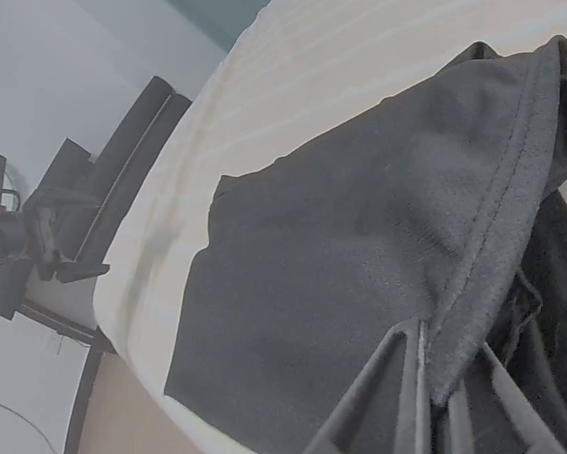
Q: closer one? pixel <119, 85> / pixel <326, 17>
Options: pixel <119, 85> | pixel <326, 17>
A: pixel <326, 17>
Q: Range to pixel <129, 162>?
Options: 4.63 m | 2.14 m | 0.99 m
A: 2.14 m
Q: What's the range from the camera to pixel <201, 26>?
Options: 2.28 m | 4.53 m
A: 2.28 m
Q: How far does the camera sit from pixel <144, 309>?
Options: 1.01 m | 0.48 m
A: 0.48 m
Q: Order pixel <214, 31> and pixel <284, 148> by distance to the camera: which is closest?
Options: pixel <284, 148> | pixel <214, 31>
A: pixel <284, 148>
Q: Could you tell me how far apart pixel <119, 85> and pixel <129, 162> really are?
Options: 0.83 m | 0.30 m | 0.50 m | 1.39 m
A: 0.50 m
Q: dist pixel <201, 26> to pixel <284, 148>?
Options: 4.73 m | 1.21 m | 0.61 m | 2.39 m
A: 2.39 m
